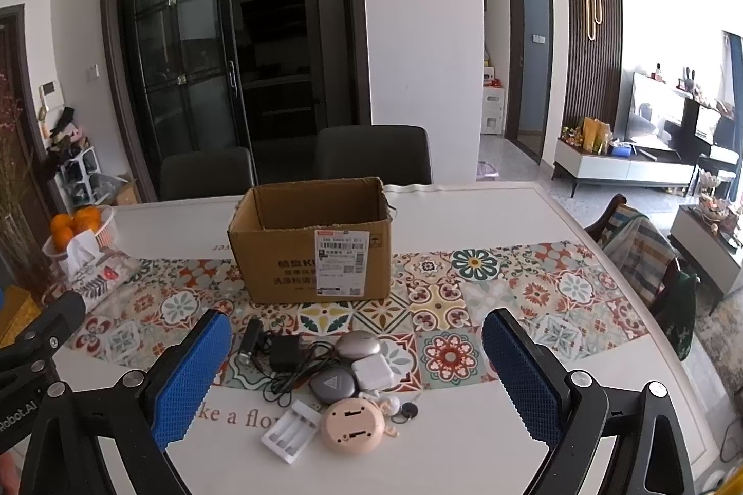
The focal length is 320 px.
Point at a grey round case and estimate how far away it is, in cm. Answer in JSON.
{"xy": [333, 385], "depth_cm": 35.2}
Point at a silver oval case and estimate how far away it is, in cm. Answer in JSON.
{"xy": [357, 344], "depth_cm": 40.7}
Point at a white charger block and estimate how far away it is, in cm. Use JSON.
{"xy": [373, 371], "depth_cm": 36.6}
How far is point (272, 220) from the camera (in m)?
0.59
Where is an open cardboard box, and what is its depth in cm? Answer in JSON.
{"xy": [311, 244], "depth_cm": 44.1}
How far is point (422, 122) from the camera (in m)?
1.59
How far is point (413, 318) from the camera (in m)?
0.47
